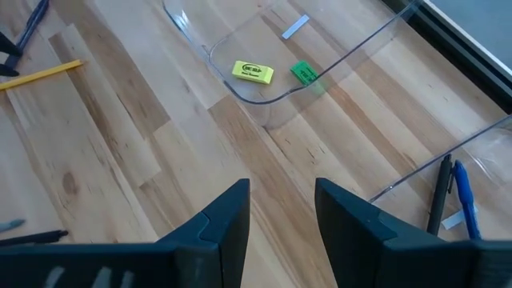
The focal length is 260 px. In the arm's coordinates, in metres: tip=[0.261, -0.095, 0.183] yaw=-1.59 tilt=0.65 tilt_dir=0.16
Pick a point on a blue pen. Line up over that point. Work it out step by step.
Blue pen: at (466, 199)
Going straight down, the gripper lands at: (292, 206)
Error right in the image: about 0.181 m
Error up in the image: about 0.006 m
Image right, in the arm's axes = (cos(yaw), sin(yaw)) = (cos(-1.59), sin(-1.59)) = (-0.019, -1.000)
Image up, in the arm's axes = (-sin(yaw), cos(yaw)) = (1.000, -0.019)
Move = error right * image right + error up * image up = 0.181 * (-0.019, -1.000) + 0.006 * (1.000, -0.019) = (0.003, -0.181) m
New position = tip + move = (0.261, -0.095) + (0.003, -0.181) = (0.264, -0.276) m
Distance to move = sqrt(0.003^2 + (-0.181)^2) = 0.181 m
Lined up already (within 0.02 m)? 0.181 >= 0.02, so no
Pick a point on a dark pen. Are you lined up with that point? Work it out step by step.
Dark pen: at (445, 179)
Going straight down, the gripper lands at: (292, 206)
Error right in the image: about 0.164 m
Error up in the image: about 0.028 m
Image right, in the arm's axes = (cos(yaw), sin(yaw)) = (cos(-1.59), sin(-1.59)) = (-0.019, -1.000)
Image up, in the arm's axes = (-sin(yaw), cos(yaw)) = (1.000, -0.019)
Move = error right * image right + error up * image up = 0.164 * (-0.019, -1.000) + 0.028 * (1.000, -0.019) = (0.025, -0.165) m
New position = tip + move = (0.261, -0.095) + (0.025, -0.165) = (0.286, -0.260) m
Distance to move = sqrt(0.025^2 + (-0.165)^2) = 0.167 m
Lined up (within 0.02 m)? 0.167 >= 0.02, so no
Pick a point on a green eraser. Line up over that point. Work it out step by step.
Green eraser: at (302, 70)
Going straight down, the gripper lands at: (292, 206)
Error right in the image: about 0.018 m
Error up in the image: about 0.165 m
Image right, in the arm's axes = (cos(yaw), sin(yaw)) = (cos(-1.59), sin(-1.59)) = (-0.019, -1.000)
Image up, in the arm's axes = (-sin(yaw), cos(yaw)) = (1.000, -0.019)
Move = error right * image right + error up * image up = 0.018 * (-0.019, -1.000) + 0.165 * (1.000, -0.019) = (0.165, -0.021) m
New position = tip + move = (0.261, -0.095) + (0.165, -0.021) = (0.426, -0.116) m
Distance to move = sqrt(0.165^2 + (-0.021)^2) = 0.166 m
Lined up already (within 0.02 m)? 0.166 >= 0.02, so no
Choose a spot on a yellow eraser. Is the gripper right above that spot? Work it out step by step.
Yellow eraser: at (248, 71)
Going straight down, the gripper lands at: (292, 206)
Error right in the image: about -0.051 m
Error up in the image: about 0.168 m
Image right, in the arm's axes = (cos(yaw), sin(yaw)) = (cos(-1.59), sin(-1.59)) = (-0.019, -1.000)
Image up, in the arm's axes = (-sin(yaw), cos(yaw)) = (1.000, -0.019)
Move = error right * image right + error up * image up = -0.051 * (-0.019, -1.000) + 0.168 * (1.000, -0.019) = (0.169, 0.048) m
New position = tip + move = (0.261, -0.095) + (0.169, 0.048) = (0.430, -0.047) m
Distance to move = sqrt(0.169^2 + 0.048^2) = 0.176 m
Lined up (within 0.02 m)? 0.176 >= 0.02, so no
